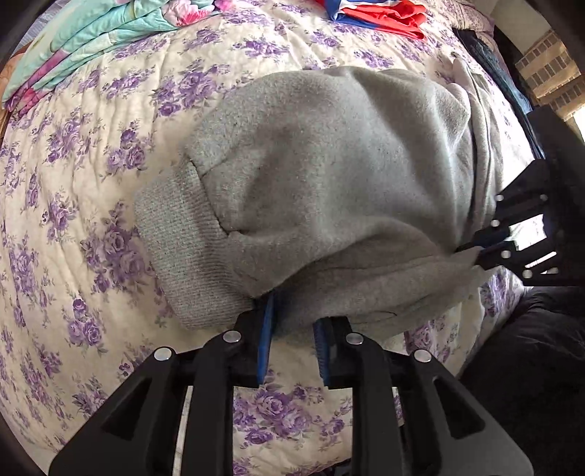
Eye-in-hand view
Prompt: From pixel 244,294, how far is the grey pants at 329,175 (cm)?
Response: 7.1 cm.

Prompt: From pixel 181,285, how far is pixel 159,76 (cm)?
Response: 21.3 cm.

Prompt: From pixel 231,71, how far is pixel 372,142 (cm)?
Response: 15.5 cm.

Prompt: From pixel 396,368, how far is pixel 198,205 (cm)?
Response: 10.4 cm.

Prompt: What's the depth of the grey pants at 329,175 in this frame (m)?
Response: 0.105 m.

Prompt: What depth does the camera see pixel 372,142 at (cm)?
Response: 11.6 cm.

